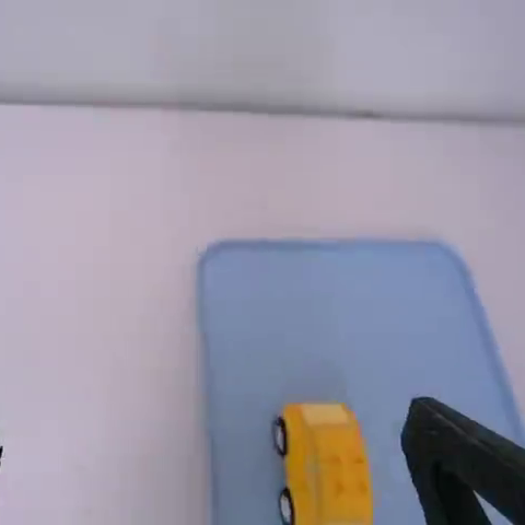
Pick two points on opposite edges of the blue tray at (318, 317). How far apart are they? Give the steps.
Actual span ≈ 27.5 cm
Opposite edges: (202, 382), (508, 382)
Span in pixels = 508 - 202 = 306 px
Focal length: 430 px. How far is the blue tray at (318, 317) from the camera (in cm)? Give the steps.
Depth = focal length × actual span / span in pixels = 430 × 27.5 / 306 = 38.6 cm
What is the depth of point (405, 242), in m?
0.44
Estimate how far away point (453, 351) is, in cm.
39.2
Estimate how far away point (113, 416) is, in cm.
33.6
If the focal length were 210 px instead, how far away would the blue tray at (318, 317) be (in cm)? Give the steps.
Depth = focal length × actual span / span in pixels = 210 × 27.5 / 306 = 18.9 cm
